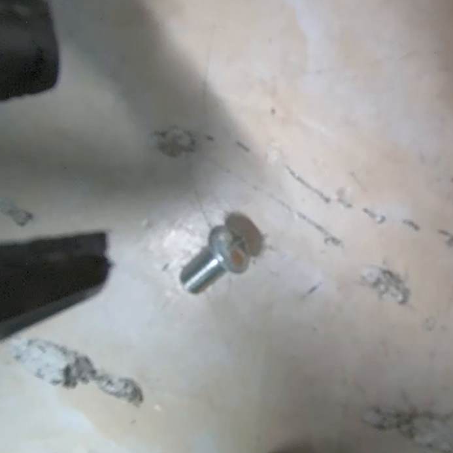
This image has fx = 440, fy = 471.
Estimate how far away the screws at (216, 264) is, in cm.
8.6
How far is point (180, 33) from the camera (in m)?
0.075
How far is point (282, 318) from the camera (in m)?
0.086
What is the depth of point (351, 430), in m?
0.091
